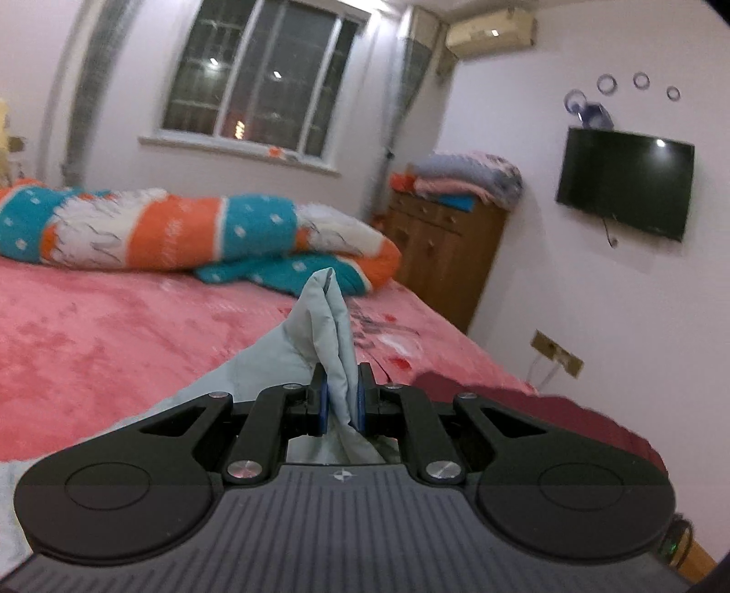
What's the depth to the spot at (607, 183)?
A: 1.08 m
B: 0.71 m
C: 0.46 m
A: 1.08 m
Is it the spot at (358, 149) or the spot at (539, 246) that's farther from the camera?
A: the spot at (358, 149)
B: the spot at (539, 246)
A: the spot at (358, 149)
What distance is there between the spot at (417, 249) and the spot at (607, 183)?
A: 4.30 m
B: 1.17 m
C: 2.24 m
B: 1.17 m
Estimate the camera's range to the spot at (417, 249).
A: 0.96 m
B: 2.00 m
B: 2.00 m
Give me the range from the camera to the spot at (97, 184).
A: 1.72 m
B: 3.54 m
A: 1.72 m
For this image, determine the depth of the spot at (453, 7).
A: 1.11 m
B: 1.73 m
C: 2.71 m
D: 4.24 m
B: 1.73 m
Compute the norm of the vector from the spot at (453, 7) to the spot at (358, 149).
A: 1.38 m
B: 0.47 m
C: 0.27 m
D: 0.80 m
A: 1.38 m
